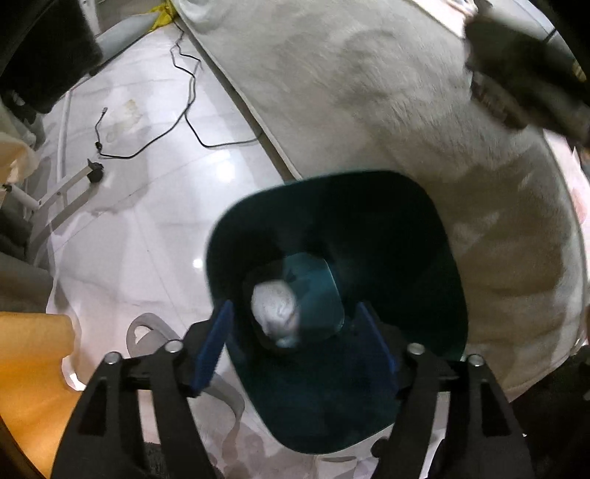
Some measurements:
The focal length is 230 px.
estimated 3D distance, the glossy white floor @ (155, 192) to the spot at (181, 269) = 18.3 centimetres
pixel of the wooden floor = Can't see any wooden floor
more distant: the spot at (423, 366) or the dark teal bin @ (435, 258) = The dark teal bin @ (435, 258)
